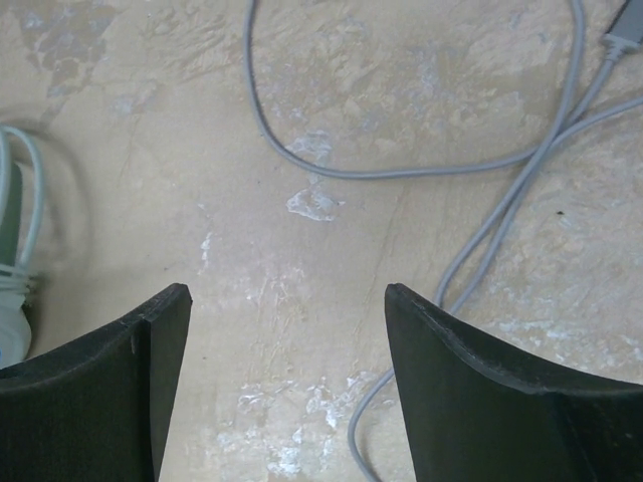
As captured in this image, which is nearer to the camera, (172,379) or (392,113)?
(172,379)

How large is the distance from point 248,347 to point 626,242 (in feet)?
0.727

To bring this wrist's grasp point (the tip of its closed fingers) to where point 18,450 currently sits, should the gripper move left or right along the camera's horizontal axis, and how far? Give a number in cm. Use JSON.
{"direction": "left", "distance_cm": 2.8}

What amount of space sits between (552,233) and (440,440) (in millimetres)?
178

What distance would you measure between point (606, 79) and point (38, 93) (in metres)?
0.406

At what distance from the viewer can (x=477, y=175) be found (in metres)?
0.252

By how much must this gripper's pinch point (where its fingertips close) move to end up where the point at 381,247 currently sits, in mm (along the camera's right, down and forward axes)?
(47, -14, 116)

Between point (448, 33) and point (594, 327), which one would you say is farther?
point (448, 33)

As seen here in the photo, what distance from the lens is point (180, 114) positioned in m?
0.311

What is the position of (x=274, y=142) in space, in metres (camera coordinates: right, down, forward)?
(-0.031, -0.065, 0.286)

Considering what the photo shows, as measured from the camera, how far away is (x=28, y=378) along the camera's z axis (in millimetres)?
67

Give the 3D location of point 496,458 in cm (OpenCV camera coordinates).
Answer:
(2.8, 3.5, 7.2)

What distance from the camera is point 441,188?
257 millimetres

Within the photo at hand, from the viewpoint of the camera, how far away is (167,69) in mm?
316

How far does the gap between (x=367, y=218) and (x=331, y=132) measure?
60 millimetres

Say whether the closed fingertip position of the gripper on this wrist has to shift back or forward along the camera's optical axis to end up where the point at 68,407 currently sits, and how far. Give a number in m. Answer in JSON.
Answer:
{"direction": "back", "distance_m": 0.083}

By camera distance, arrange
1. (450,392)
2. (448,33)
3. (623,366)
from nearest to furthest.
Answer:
1. (450,392)
2. (623,366)
3. (448,33)

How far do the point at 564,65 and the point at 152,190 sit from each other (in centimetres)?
27.0

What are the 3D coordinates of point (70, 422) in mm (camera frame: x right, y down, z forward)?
(-40, 29, 66)

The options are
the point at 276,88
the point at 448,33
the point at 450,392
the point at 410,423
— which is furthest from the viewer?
the point at 276,88

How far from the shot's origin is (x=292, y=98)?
28.6 cm

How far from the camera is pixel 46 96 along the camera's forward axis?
0.349 m

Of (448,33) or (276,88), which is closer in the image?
(448,33)

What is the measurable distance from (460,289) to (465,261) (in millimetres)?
16

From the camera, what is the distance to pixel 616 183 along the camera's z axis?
23.3 cm

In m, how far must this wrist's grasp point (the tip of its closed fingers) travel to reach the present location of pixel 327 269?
0.125

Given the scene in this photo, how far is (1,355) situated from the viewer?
30.5 cm
